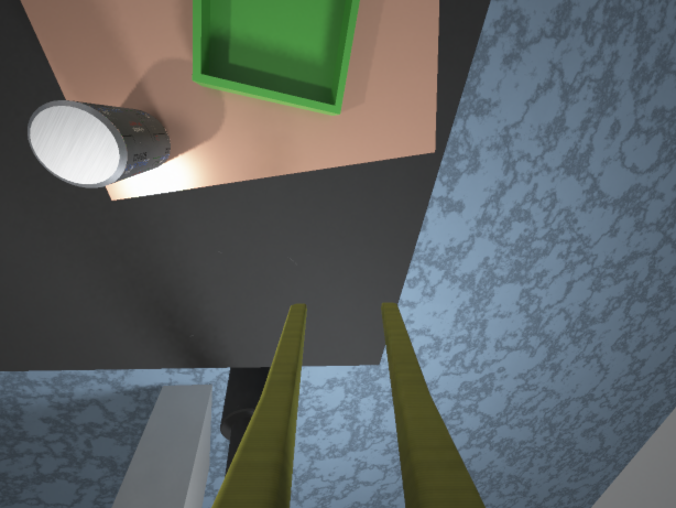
What's the camera depth reading for the tray at (275, 43)?
A. 0.09 metres B. 0.17 metres C. 0.32 metres
Answer: C
Say whether the can at (96, 142) sits closer to the lens than the surface at (139, 65) does.
A. Yes B. No
Answer: A
closer to camera: the surface at (665, 26) or the surface at (84, 270)?
A. the surface at (665, 26) B. the surface at (84, 270)
Answer: B
Please compute the straight-line distance between the surface at (325, 445) and the can at (96, 142).
A. 2.40 metres B. 4.01 metres C. 6.71 metres D. 11.23 metres
Answer: A
Does the surface at (325, 445) lie farther from the camera than the surface at (46, 433)?
A. No B. Yes
Answer: B
